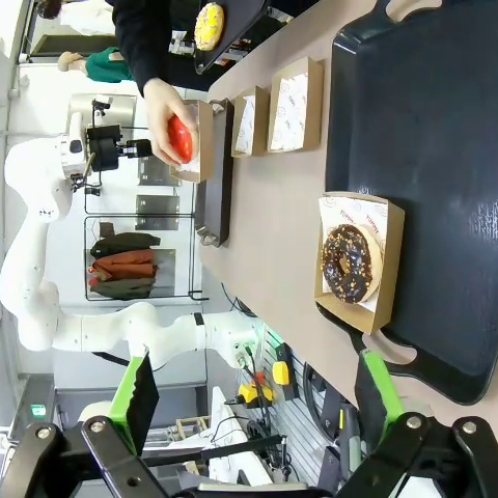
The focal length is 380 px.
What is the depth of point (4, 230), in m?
3.420
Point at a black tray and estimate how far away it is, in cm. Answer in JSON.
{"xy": [429, 116], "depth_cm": 33.1}
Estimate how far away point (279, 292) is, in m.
0.682
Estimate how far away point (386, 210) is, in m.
0.358
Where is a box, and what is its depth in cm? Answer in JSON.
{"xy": [360, 316], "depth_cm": 41.0}
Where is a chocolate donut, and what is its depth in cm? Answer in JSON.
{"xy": [351, 251], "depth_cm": 40.6}
